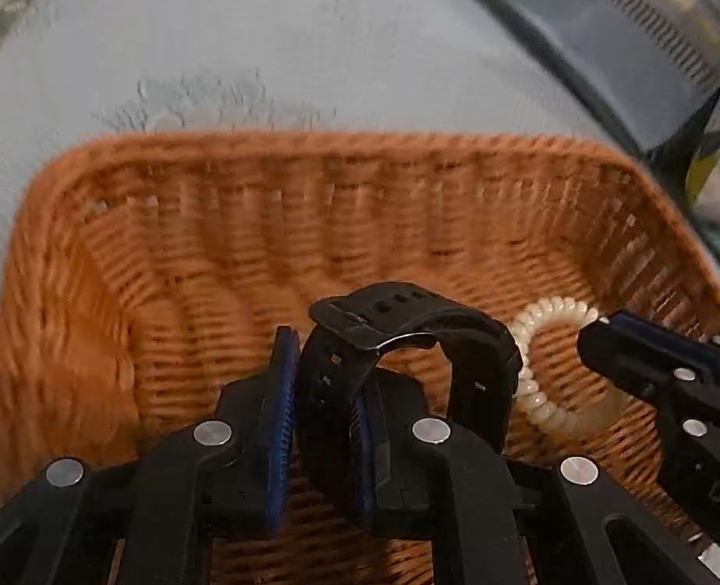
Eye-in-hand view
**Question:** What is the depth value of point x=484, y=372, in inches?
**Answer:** Maybe 4.9 in.

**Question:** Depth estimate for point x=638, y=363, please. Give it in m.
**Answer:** Point x=638, y=363 sits about 0.141 m away.

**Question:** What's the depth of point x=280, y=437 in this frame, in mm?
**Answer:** It's roughly 81 mm from the lens.

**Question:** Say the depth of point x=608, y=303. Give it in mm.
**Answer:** 239 mm or so.

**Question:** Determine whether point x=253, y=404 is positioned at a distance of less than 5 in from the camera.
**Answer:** Yes

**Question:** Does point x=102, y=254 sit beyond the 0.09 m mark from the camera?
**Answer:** Yes

